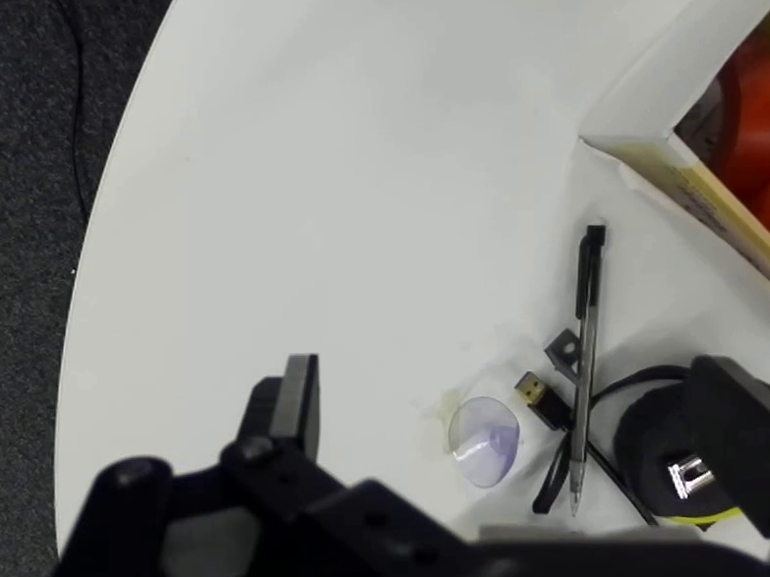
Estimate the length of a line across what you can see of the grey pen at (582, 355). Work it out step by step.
True span ~ 15.0 cm
Edge pixels: (571, 512), (593, 225)
Span in the image = sqrt((593 - 571)**2 + (512 - 225)**2) = 288 px
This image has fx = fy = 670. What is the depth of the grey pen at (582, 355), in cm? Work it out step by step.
Distance from the camera = focal length * true span / span in the image = 670 * 15.0 / 288 = 34.9 cm
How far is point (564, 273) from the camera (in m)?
0.335
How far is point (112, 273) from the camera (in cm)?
34.2
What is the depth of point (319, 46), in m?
0.313
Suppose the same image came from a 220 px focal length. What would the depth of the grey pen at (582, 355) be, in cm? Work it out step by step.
Distance from the camera = focal length * true span / span in the image = 220 * 15.0 / 288 = 11.5 cm
